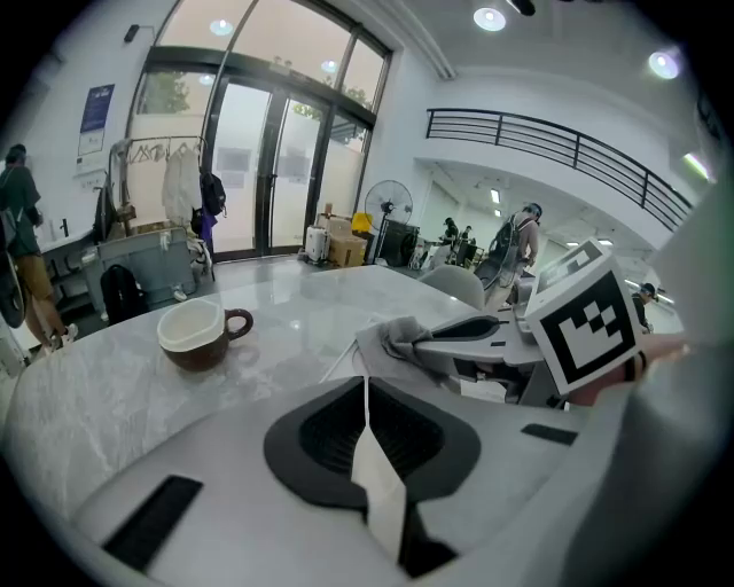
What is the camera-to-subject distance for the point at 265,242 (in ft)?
7.464

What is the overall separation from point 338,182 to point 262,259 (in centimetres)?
180.2

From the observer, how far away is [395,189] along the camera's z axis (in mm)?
2367

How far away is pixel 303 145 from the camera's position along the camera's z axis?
6.346 feet

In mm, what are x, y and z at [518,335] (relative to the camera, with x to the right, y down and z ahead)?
(125, 34, 111)

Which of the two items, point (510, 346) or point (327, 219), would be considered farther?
point (327, 219)

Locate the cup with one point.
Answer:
[197,333]

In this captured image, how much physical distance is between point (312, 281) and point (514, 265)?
6.935 feet

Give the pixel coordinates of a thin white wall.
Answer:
(375,464)

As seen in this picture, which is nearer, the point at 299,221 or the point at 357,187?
the point at 299,221

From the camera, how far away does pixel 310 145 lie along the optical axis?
6.572 feet

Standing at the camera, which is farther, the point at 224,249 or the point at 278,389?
the point at 224,249

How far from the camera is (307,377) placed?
0.723 ft

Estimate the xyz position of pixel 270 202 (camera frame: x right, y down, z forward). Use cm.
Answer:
(-129.5, -125.5, 204.9)

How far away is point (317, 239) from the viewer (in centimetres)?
222.6

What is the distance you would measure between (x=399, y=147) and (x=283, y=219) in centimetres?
263.4

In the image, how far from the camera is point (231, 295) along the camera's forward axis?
333 mm

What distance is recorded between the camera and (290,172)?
203.6 cm

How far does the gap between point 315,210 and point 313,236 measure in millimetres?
651
